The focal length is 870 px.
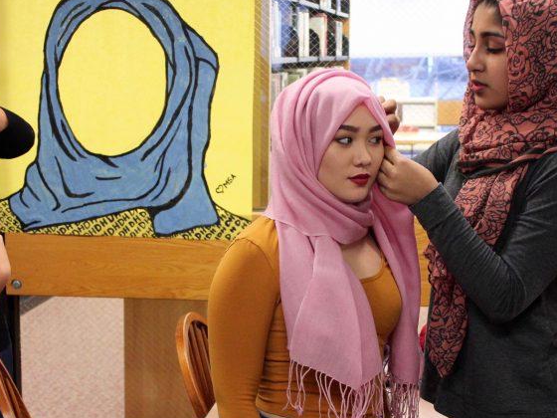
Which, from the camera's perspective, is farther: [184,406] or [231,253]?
[184,406]

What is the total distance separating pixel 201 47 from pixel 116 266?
2.57ft

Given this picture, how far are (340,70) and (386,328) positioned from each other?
44 cm

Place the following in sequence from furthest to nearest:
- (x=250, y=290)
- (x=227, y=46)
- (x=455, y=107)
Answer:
(x=455, y=107)
(x=227, y=46)
(x=250, y=290)

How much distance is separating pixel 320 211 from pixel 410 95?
210 cm

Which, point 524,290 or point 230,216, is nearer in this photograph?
point 524,290

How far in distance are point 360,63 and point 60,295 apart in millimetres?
1276

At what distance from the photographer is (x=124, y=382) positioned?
3250mm

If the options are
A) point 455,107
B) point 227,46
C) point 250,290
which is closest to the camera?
point 250,290

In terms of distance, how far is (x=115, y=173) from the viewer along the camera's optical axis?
289cm

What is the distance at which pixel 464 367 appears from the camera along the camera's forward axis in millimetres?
1478

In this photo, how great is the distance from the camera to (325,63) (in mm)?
2838

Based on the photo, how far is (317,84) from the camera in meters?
1.38

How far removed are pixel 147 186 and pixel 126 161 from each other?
11cm

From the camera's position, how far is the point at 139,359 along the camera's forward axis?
317 centimetres

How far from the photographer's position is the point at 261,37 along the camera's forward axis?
9.25ft

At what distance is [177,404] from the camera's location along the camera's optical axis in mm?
3195

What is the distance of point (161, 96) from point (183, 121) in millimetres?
112

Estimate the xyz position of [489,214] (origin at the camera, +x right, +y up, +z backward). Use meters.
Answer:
(0.35, -0.01, -1.44)

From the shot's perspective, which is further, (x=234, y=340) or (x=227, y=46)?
(x=227, y=46)

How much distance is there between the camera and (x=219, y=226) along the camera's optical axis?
286cm

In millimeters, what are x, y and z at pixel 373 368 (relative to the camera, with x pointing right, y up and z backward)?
(155, -261, -1421)

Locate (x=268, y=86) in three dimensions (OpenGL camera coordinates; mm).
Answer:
(-35, 406, -2857)
